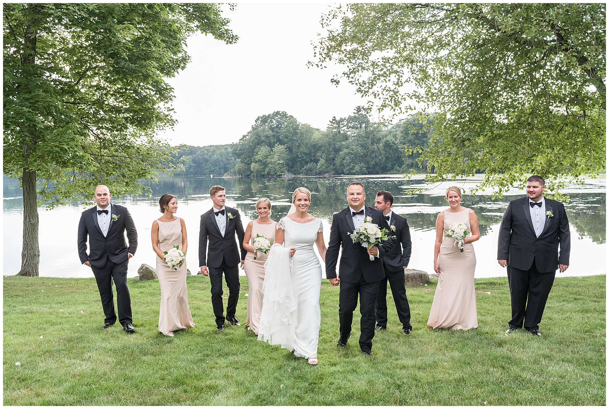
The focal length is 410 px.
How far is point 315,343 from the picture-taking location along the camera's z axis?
5367 mm

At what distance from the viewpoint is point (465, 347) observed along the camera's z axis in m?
5.62

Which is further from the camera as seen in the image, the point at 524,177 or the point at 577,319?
the point at 524,177

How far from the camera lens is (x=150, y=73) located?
1140 cm

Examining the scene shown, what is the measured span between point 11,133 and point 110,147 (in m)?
3.57

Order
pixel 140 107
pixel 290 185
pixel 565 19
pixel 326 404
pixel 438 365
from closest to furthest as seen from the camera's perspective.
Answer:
pixel 326 404 → pixel 438 365 → pixel 565 19 → pixel 140 107 → pixel 290 185

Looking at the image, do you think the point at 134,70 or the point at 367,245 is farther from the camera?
the point at 134,70

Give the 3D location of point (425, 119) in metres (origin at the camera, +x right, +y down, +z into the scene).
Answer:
(3.47, -2.43, 11.80)

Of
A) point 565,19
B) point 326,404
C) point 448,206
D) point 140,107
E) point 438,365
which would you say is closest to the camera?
point 326,404

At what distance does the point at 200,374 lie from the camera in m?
4.97

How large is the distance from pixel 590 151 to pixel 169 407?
11713mm

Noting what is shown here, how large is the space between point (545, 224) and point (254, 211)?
2417 centimetres

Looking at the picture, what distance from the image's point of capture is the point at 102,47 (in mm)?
10766

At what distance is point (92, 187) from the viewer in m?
14.0

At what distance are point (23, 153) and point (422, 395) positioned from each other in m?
11.9

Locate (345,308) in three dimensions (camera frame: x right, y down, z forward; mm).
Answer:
(563, 1430, 5660)

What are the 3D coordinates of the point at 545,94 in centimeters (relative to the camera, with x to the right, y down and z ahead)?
(575, -264, 983)

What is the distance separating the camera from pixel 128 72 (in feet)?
36.7

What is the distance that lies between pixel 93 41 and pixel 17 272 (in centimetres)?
1022

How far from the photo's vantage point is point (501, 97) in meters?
10.2

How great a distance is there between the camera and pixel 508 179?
1216 cm

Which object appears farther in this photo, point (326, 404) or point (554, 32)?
point (554, 32)

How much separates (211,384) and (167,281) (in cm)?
236
